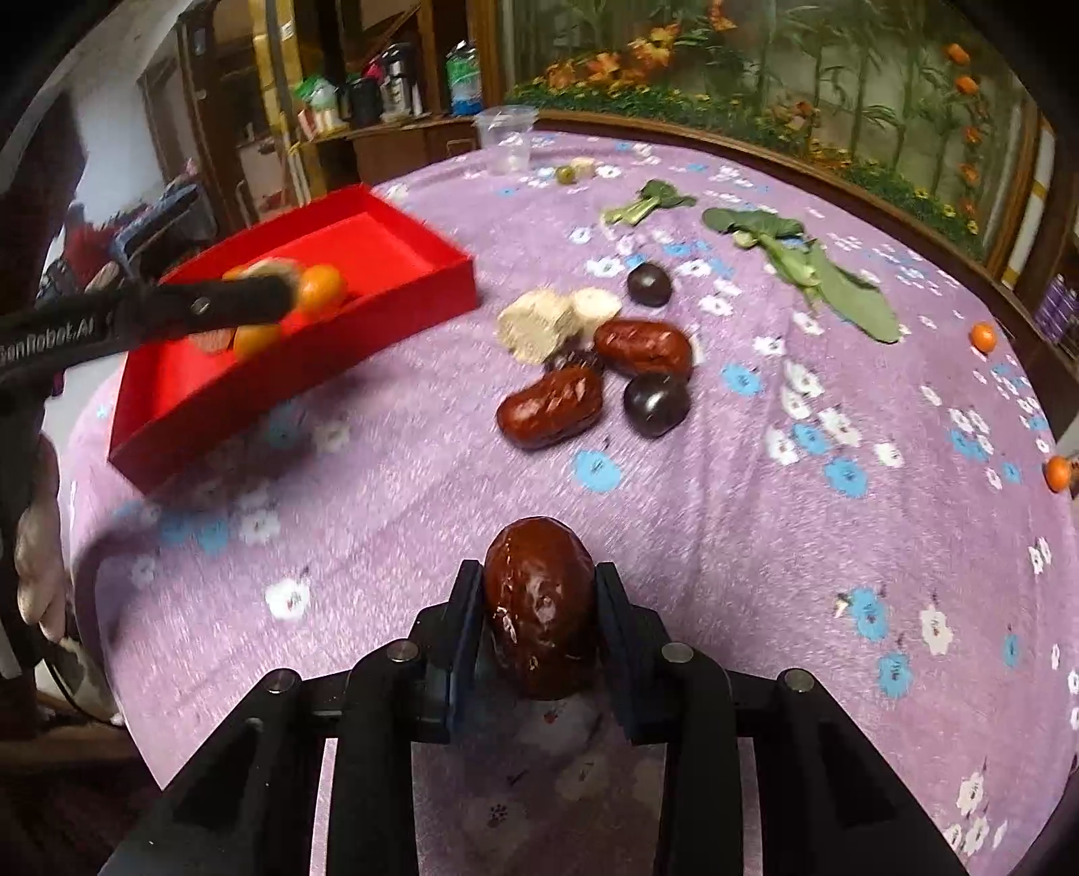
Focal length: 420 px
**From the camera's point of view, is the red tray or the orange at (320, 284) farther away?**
orange

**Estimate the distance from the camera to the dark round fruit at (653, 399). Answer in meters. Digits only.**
0.157

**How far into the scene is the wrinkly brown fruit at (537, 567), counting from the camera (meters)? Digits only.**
0.107

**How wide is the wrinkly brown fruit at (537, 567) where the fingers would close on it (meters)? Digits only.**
0.028

